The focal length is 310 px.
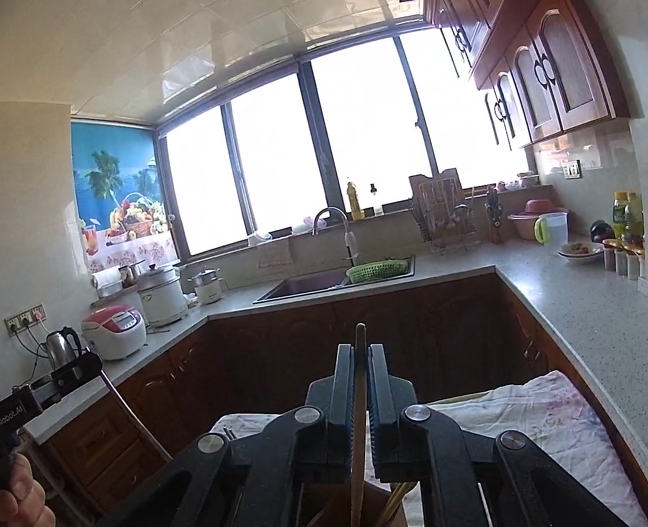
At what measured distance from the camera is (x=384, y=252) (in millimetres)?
1764

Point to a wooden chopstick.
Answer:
(356, 453)

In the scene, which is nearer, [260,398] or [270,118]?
[260,398]

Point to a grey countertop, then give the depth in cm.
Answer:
[604, 309], 51.7 cm

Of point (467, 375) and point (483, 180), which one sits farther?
point (483, 180)

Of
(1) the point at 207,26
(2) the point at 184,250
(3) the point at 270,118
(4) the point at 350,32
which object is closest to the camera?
(1) the point at 207,26

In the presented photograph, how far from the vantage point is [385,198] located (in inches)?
73.66

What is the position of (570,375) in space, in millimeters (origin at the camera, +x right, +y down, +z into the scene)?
(501, 232, 464)

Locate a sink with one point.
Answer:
(315, 285)

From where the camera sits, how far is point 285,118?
2.004 meters

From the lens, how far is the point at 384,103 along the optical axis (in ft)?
5.902

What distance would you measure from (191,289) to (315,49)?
1.897 m

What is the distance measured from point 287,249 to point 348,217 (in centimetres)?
43.2

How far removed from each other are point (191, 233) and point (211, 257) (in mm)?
410

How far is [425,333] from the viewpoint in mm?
1266

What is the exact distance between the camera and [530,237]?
4.252 feet

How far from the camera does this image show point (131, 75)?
1378 millimetres

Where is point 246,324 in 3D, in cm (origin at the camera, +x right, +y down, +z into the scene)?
(-39.0, 30.0, 151.1)

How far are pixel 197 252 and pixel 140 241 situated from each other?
0.513 m

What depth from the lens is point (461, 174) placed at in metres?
1.739
